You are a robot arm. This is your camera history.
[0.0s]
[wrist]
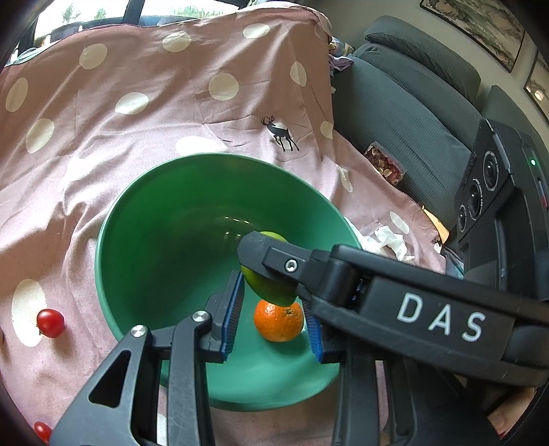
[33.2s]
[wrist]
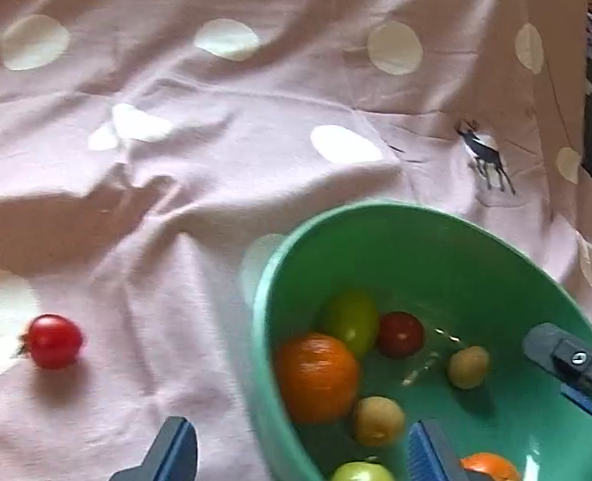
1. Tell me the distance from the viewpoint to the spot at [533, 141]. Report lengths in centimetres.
52.7
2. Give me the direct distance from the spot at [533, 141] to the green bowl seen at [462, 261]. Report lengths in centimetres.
35.6
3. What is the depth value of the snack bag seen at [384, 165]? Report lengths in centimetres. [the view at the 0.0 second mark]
47.3
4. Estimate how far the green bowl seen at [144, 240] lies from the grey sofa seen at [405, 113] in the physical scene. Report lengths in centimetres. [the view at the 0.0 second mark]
70.7
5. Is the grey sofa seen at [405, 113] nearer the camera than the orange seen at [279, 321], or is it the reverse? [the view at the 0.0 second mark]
orange
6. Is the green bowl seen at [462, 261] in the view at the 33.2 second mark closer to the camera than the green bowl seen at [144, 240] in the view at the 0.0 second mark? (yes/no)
no
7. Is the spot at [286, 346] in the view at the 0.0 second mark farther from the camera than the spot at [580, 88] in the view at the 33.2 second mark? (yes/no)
no
